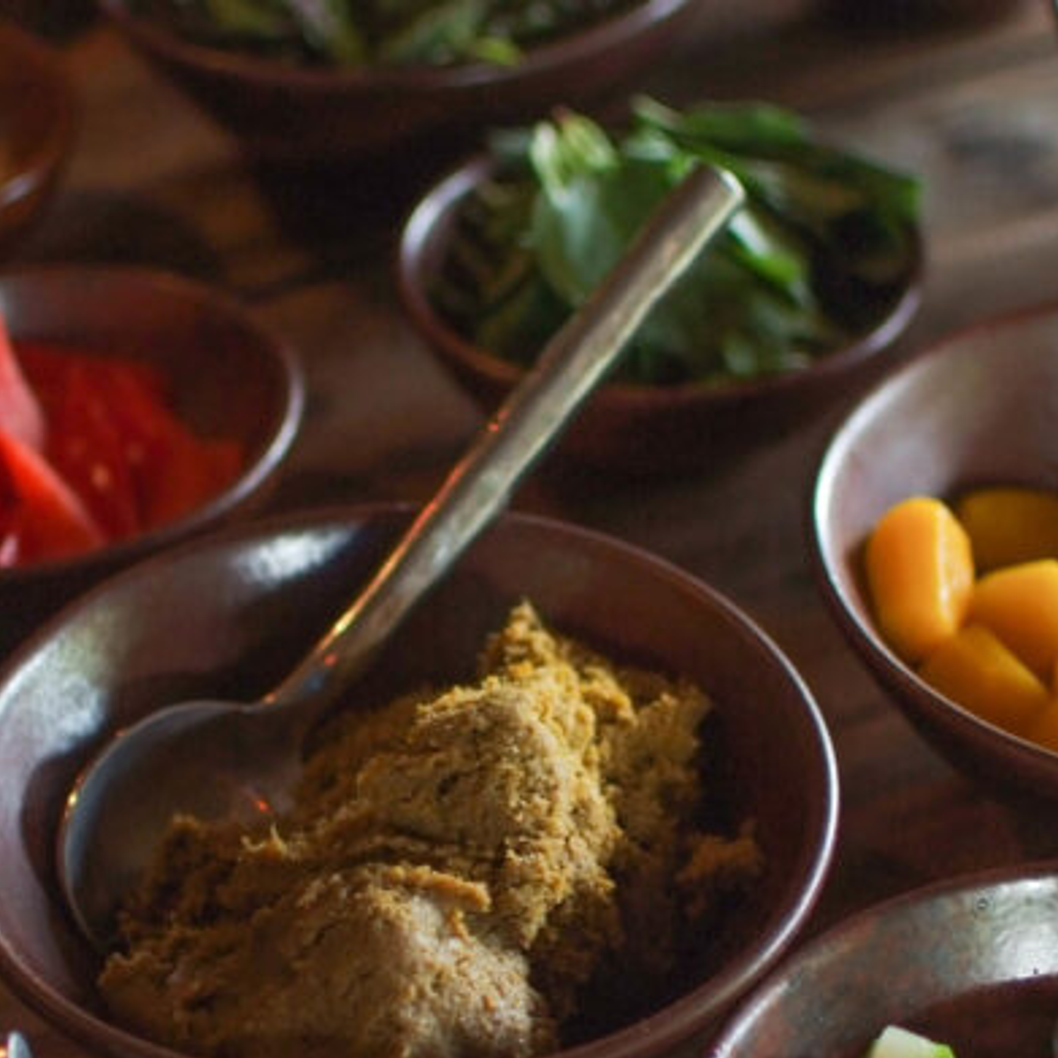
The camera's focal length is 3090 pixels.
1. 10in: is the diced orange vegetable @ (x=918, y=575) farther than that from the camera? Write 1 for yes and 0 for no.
1
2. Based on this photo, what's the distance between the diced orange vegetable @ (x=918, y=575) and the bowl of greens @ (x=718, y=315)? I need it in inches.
4.0in
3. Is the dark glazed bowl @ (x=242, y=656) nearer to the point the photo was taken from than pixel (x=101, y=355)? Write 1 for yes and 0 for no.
1
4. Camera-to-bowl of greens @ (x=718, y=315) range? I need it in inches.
25.8in
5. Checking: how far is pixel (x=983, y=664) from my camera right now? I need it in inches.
22.4in
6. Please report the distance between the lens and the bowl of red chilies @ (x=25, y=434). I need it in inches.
25.7in
